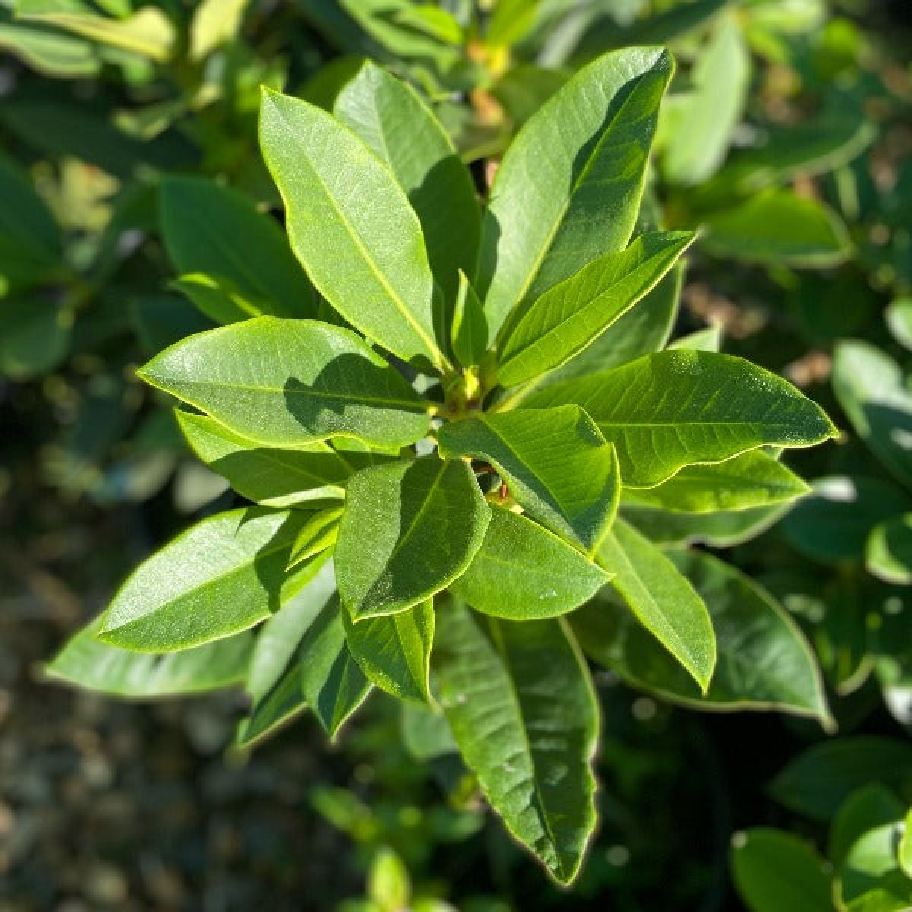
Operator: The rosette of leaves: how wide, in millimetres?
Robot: 246 mm.
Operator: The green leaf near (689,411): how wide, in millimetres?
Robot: 35 mm.
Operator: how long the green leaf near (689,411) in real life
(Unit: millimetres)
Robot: 93 mm.
